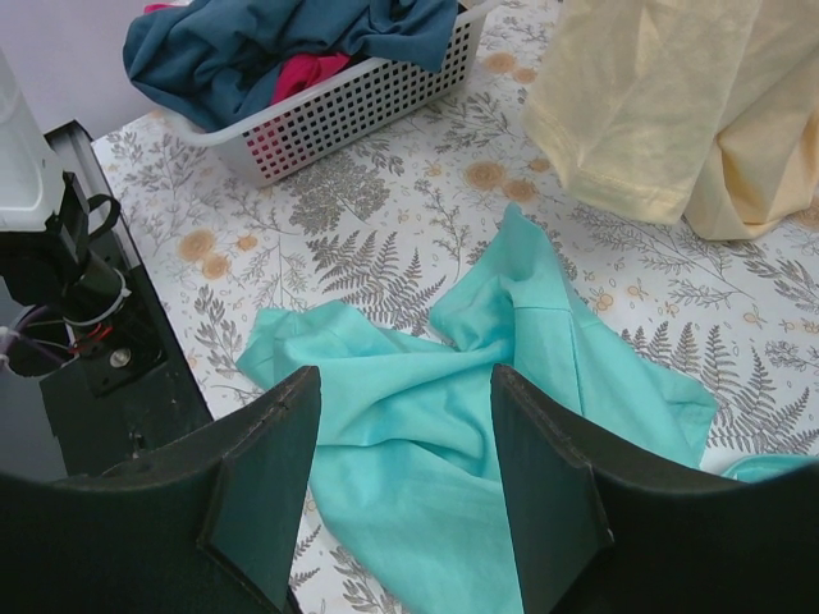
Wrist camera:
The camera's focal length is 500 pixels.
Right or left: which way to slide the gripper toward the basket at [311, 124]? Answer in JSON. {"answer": "left"}
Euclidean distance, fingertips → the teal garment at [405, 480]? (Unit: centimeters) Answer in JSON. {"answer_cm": 20.1}
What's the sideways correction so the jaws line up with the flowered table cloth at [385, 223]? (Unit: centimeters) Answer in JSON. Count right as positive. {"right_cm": -2.4}
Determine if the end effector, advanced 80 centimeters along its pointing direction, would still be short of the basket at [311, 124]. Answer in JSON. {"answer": false}
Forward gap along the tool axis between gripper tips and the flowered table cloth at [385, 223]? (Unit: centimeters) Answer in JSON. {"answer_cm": 30.4}
